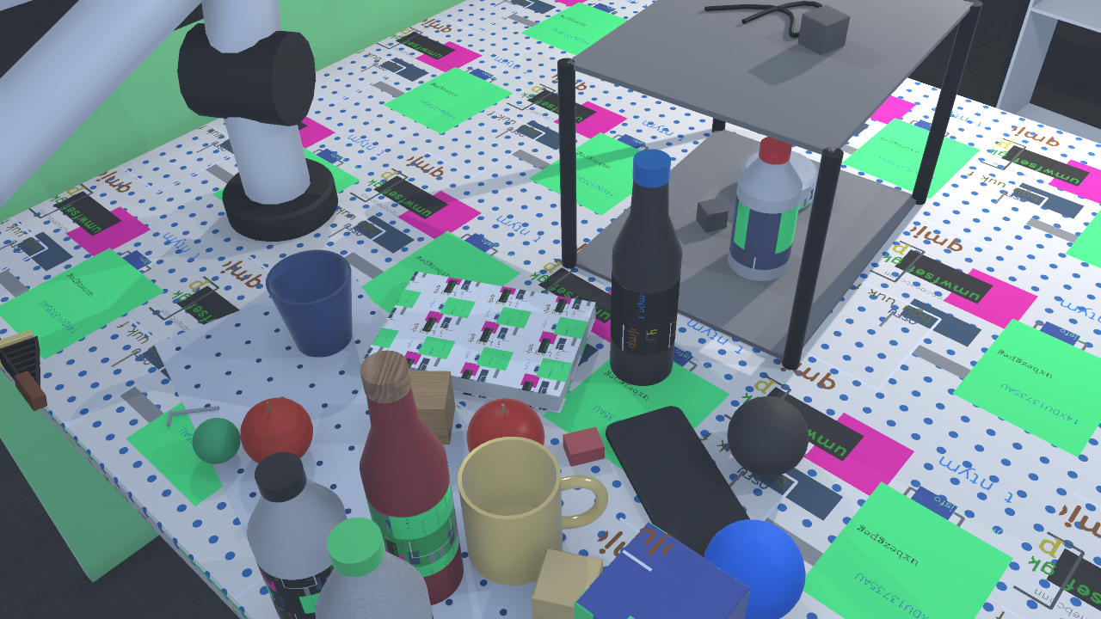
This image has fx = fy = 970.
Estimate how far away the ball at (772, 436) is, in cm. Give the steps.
True size ≈ 6.5 cm
Opposite edges: (727, 436), (808, 436)
Size in the image = 808 - 727 = 81 px
Depth = focal length × true size / size in the image = 970 × 6.5 / 81 = 77.8 cm
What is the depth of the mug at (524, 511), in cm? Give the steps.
True size ≈ 10.3 cm
Opposite edges: (468, 455), (561, 549)
Size in the image = √((561 - 468)² + (549 - 455)²) = 132 px
Depth = focal length × true size / size in the image = 970 × 10.3 / 132 = 75.7 cm
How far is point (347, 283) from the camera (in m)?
0.903
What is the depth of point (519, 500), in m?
0.802
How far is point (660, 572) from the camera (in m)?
0.523
